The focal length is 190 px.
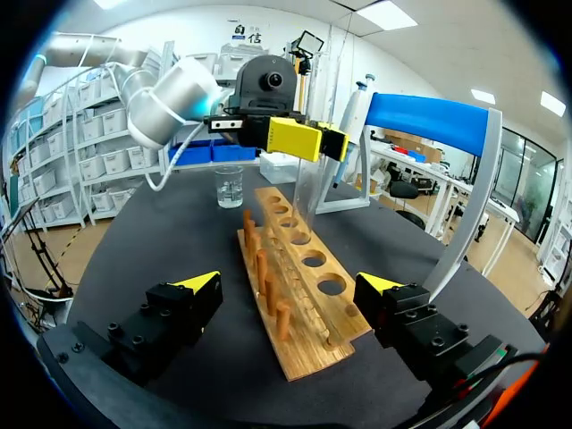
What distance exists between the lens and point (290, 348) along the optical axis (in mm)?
139

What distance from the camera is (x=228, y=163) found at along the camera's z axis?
166.6cm

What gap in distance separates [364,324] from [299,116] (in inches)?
7.81

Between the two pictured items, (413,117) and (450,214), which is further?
(450,214)

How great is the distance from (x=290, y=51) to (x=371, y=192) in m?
1.782

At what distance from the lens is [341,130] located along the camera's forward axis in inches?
13.73

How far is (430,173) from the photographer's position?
1354mm

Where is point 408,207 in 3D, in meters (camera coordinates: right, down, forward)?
(1.569, -0.015, 2.133)

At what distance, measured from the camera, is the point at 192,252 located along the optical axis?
263 mm

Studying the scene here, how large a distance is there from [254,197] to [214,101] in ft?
0.843

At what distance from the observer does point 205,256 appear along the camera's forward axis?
0.857 feet

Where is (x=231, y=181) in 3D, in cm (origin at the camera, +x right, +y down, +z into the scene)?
(-12.2, -5.6, 37.7)

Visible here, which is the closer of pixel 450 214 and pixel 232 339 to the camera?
pixel 232 339

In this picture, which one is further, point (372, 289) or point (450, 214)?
point (450, 214)

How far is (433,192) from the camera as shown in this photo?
10.169ft

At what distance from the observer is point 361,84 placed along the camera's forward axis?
10.28 inches

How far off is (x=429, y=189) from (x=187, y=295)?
398.8 centimetres
